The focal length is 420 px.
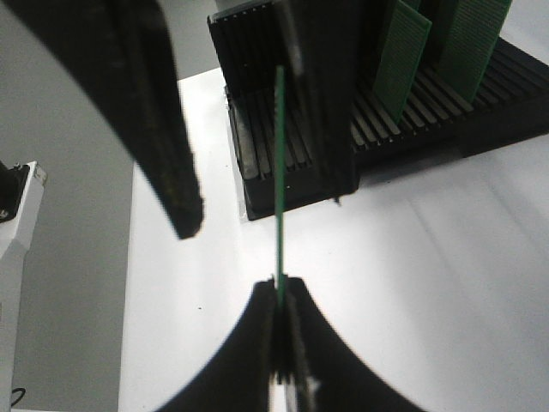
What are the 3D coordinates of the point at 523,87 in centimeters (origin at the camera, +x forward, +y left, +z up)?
(32.3, -19.1, 8.2)

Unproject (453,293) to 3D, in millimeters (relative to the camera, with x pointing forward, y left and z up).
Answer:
(267, -114, -61)

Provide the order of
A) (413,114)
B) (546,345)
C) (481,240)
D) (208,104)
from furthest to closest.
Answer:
1. (208,104)
2. (413,114)
3. (481,240)
4. (546,345)

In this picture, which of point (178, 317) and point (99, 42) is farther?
point (178, 317)

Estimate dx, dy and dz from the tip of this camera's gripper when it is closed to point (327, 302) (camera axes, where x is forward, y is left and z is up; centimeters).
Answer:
(16.5, -3.4, -3.9)

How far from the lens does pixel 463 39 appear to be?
0.329m

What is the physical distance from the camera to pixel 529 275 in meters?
0.263

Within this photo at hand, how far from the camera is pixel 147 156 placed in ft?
0.341

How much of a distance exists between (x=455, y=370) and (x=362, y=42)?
0.312m

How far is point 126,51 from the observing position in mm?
93

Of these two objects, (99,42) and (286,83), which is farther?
(286,83)

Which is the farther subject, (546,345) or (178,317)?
(178,317)

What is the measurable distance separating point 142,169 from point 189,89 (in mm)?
419

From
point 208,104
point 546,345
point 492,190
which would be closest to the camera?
point 546,345

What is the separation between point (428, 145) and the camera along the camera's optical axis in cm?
33.1

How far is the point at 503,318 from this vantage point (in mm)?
250

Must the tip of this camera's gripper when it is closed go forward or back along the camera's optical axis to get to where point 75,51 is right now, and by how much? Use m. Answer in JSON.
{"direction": "back", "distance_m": 0.024}

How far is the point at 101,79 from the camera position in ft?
0.312

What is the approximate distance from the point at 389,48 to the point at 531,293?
0.205 m

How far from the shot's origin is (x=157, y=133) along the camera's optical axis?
0.102 m

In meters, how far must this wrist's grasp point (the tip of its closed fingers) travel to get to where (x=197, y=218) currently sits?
0.035

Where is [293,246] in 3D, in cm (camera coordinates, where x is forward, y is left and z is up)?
(31.7, -1.6, -3.8)

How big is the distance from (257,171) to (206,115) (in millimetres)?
160

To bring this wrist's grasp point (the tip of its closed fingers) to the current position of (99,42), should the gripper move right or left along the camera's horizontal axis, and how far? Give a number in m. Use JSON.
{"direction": "left", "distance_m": 0.040}

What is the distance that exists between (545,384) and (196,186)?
221mm

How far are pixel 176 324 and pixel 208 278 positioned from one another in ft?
0.128

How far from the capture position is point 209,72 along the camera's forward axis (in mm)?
518
